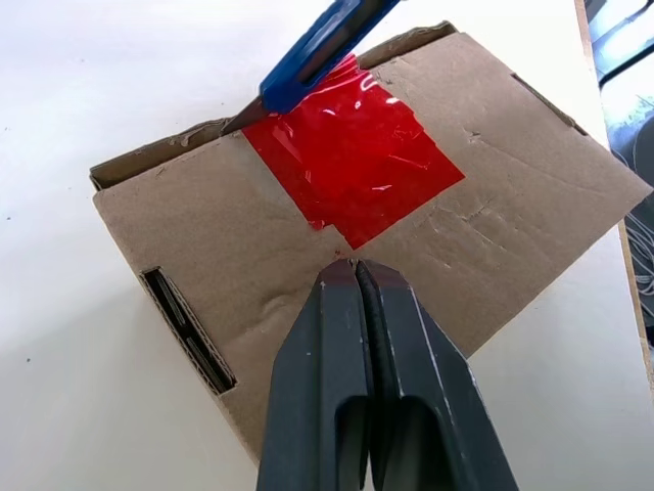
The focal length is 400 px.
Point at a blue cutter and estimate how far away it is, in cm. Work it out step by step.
Position in the image: (343, 25)
Opposite edges: (292, 48), (322, 78)
Span in pixels = √((322 - 292)² + (78 - 48)²) = 42 px
True span ≈ 1.1 cm
Depth = focal length · true span / span in pixels = 400 · 1.1 / 42 = 10.5 cm
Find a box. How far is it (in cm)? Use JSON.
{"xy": [219, 244], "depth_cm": 10.2}
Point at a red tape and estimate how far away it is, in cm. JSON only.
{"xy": [351, 153], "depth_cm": 12.2}
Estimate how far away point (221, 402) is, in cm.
8.7
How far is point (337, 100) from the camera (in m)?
0.131
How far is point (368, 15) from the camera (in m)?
0.104
